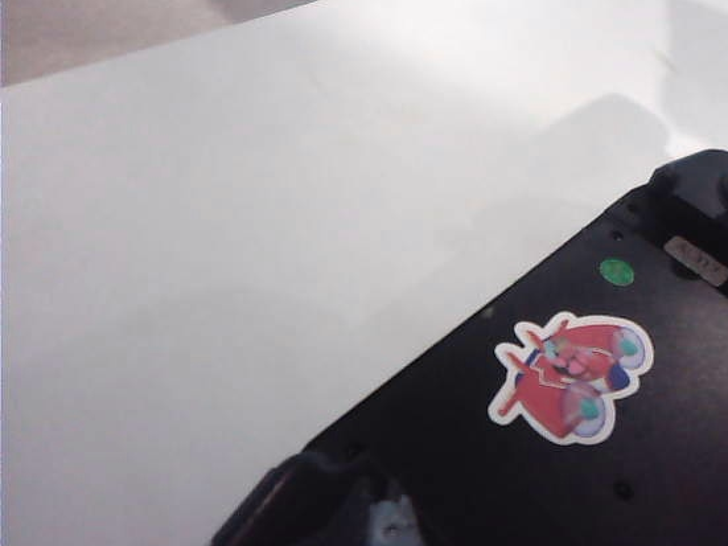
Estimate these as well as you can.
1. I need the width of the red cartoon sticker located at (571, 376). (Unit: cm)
3.4 centimeters
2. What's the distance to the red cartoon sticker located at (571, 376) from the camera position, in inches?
5.9 inches
